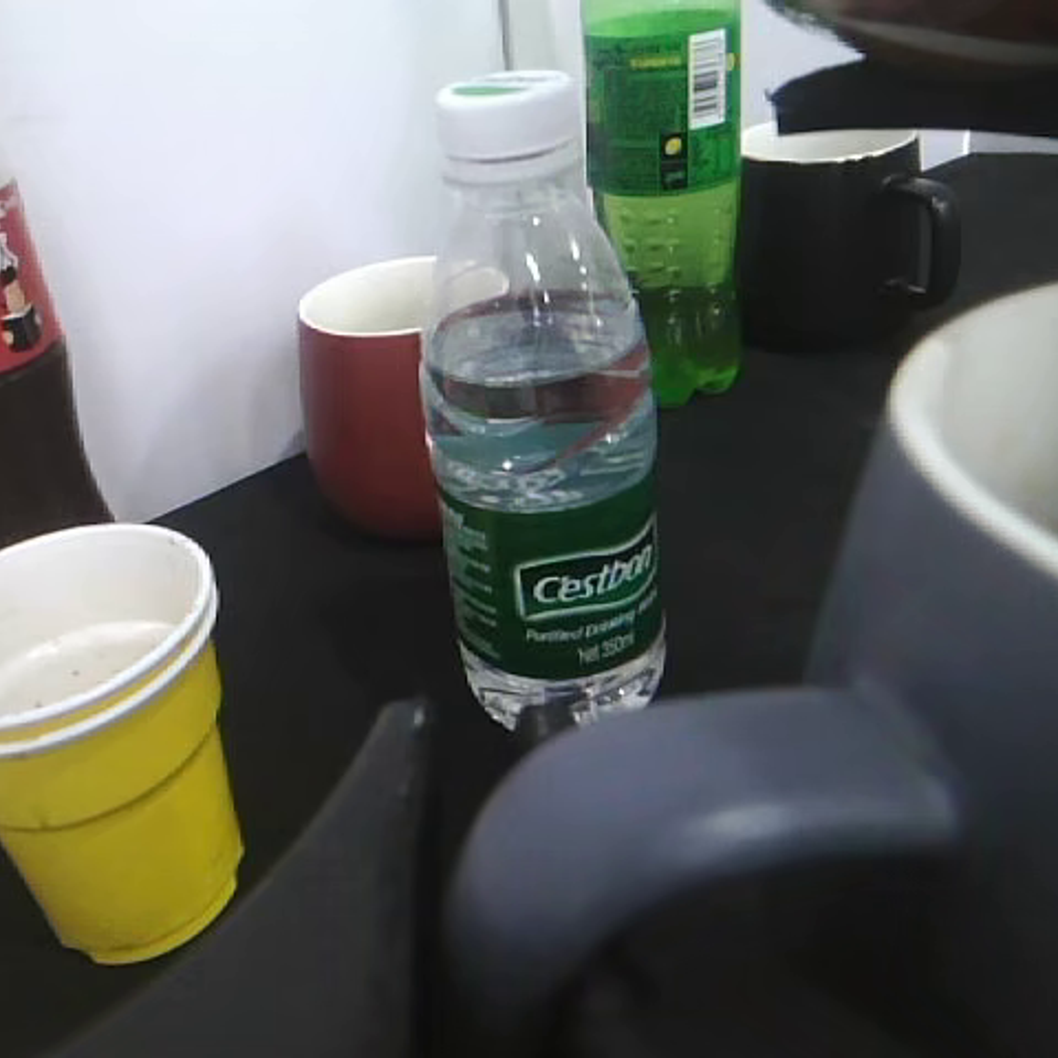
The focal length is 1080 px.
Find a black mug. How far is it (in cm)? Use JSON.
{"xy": [836, 219], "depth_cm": 46.3}
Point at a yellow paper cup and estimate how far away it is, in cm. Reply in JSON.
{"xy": [62, 739], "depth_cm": 20.8}
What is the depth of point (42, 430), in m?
0.306
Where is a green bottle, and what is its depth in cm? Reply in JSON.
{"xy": [666, 177], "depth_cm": 41.5}
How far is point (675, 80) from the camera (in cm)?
39.9
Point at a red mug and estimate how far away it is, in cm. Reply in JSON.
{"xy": [364, 384], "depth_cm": 36.2}
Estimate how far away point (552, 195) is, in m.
0.237
